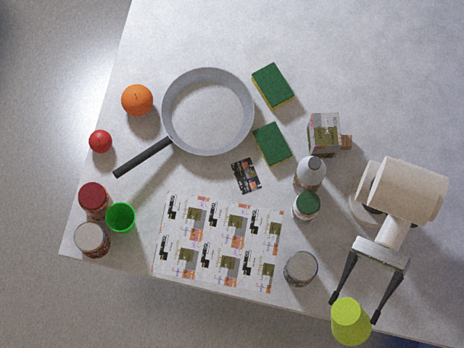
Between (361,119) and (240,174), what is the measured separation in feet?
1.138

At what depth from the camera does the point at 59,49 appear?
2.945 metres

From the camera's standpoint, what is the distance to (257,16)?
214.2 centimetres

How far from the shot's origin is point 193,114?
6.777 ft

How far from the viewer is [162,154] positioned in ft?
6.697

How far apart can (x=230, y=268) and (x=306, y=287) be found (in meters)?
0.191

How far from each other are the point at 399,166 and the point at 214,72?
0.713 meters

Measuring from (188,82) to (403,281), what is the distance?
2.435 feet

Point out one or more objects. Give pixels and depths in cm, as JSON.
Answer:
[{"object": "pan", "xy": [201, 114], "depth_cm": 206.6}]

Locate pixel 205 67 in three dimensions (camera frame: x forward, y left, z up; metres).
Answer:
(2.056, 0.068, 0.273)

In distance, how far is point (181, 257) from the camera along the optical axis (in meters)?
1.976

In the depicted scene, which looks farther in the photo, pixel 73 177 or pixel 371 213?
pixel 73 177

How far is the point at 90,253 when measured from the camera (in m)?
1.884

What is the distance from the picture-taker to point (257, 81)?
2053 mm

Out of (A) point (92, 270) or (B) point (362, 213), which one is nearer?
(B) point (362, 213)

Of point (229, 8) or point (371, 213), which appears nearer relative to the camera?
point (371, 213)

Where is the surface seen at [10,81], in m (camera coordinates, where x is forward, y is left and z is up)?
(2.911, 0.806, 0.336)

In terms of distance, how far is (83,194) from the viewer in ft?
6.163
